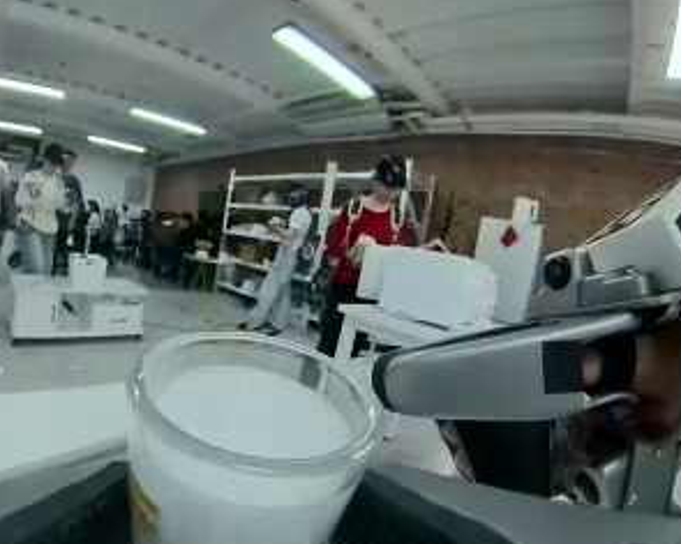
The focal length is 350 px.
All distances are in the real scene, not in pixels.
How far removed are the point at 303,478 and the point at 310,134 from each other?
534.4cm

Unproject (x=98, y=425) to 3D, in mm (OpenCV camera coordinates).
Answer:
(-242, 163, 283)

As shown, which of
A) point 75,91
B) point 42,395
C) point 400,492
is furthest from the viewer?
point 75,91

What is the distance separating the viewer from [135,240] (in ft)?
16.594

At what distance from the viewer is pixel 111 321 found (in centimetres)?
221.7

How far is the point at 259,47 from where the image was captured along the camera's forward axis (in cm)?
321.6

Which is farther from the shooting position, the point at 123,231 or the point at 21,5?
the point at 123,231

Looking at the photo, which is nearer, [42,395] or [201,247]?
[42,395]

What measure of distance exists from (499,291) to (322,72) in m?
2.919

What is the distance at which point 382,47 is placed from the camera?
2847 millimetres

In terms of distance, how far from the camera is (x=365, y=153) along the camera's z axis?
15.120 ft

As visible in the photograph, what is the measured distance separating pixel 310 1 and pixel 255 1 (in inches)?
25.96

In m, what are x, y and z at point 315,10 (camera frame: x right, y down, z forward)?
(-0.077, -1.924, 2.284)

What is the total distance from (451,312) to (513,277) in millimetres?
2088

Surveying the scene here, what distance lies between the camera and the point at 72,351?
1897 millimetres

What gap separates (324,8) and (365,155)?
2.416 metres

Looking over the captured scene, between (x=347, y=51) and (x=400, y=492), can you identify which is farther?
(x=347, y=51)

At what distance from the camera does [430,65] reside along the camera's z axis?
3.326 meters

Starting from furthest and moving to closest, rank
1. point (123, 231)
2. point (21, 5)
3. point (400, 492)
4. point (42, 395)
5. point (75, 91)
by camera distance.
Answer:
point (123, 231) > point (75, 91) > point (21, 5) > point (42, 395) > point (400, 492)

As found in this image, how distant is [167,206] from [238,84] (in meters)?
2.609

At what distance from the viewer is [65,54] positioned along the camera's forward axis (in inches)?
116.72

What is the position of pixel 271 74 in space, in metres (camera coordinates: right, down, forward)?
(-0.714, -2.377, 3.855)

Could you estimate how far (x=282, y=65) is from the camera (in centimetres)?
361.6
